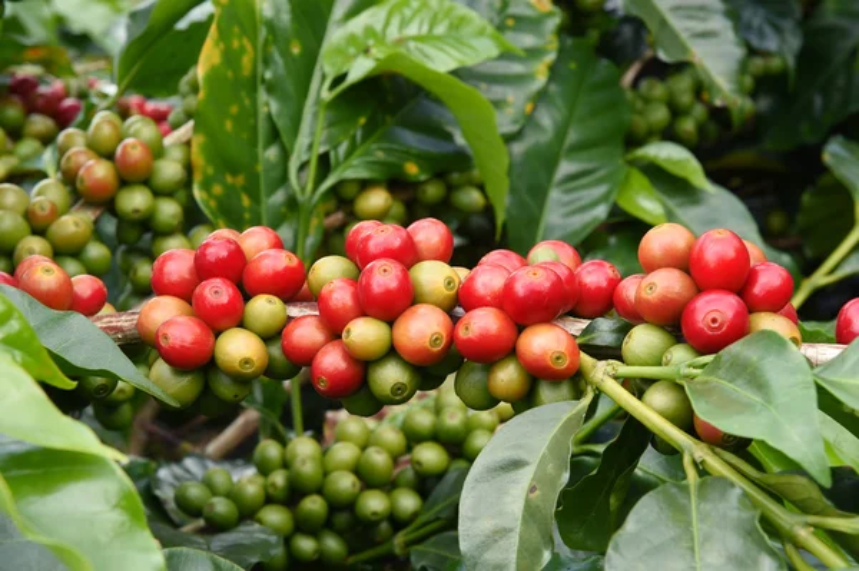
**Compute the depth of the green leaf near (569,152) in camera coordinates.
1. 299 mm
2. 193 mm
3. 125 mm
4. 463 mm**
4

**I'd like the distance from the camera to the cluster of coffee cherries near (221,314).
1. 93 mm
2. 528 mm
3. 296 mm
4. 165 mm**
3

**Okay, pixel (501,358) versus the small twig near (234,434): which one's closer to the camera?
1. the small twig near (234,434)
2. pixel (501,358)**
2

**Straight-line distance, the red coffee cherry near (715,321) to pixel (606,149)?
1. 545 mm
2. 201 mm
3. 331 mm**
2

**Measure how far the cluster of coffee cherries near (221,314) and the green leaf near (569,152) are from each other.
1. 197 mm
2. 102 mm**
1

